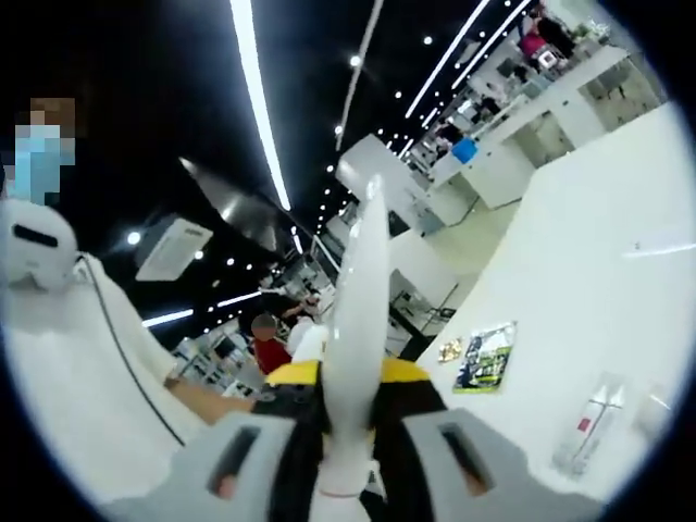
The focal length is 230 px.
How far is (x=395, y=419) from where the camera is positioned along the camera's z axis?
2.36 inches

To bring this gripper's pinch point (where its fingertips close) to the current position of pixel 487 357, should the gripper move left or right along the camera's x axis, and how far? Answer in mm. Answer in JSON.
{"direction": "right", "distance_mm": 258}

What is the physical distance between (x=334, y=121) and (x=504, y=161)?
2777mm

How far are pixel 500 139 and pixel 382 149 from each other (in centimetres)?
310.4

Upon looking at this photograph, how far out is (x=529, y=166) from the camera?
1858 millimetres

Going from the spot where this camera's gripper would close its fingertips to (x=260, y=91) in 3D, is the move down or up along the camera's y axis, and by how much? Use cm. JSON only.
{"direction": "up", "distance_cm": 150.9}

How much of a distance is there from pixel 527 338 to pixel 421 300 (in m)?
1.853

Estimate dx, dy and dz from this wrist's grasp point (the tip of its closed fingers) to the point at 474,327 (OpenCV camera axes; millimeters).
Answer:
(283, 108, 332)

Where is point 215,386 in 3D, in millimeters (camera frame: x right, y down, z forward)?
(-3155, 3030, 4073)

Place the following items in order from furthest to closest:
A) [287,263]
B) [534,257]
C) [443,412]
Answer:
[287,263] > [534,257] > [443,412]

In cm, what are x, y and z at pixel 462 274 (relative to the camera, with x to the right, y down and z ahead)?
(116.3, 16.5, 213.2)

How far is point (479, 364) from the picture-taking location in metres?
0.358

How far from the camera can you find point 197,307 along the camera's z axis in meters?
4.280

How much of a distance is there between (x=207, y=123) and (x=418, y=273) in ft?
8.405

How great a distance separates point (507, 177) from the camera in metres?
2.016

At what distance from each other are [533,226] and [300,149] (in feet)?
12.039

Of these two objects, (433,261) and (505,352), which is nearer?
(505,352)

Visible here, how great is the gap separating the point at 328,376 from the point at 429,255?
2095mm

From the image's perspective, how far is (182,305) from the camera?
375.7 centimetres

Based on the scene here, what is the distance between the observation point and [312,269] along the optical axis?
5.065 metres

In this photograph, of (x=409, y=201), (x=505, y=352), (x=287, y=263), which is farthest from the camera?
(x=287, y=263)

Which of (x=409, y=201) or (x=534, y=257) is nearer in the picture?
(x=534, y=257)

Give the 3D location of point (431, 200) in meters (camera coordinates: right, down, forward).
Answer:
(1.344, -0.953, 3.495)

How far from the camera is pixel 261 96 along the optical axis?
1.538 meters

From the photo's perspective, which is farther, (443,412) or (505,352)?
(505,352)

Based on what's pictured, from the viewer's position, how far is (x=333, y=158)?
14.992ft

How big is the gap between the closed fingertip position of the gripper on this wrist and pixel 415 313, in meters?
2.285
